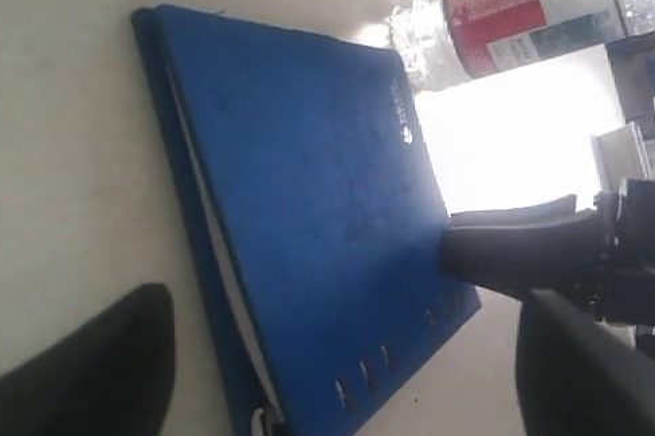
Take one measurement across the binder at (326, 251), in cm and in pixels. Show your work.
Real size ≈ 14.1 cm
Edges: (271, 26), (368, 418)
Size in the image = √((368 - 271)² + (418 - 26)²) = 404 px
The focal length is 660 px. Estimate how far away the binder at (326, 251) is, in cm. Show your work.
Distance from the camera = focal length × real size / size in the image = 660 × 14.1 / 404 = 23.0 cm
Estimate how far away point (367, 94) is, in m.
0.288
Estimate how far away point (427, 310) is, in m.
0.280
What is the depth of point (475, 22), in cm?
34.1
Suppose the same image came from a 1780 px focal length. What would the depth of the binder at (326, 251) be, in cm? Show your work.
Distance from the camera = focal length × real size / size in the image = 1780 × 14.1 / 404 = 62.1 cm
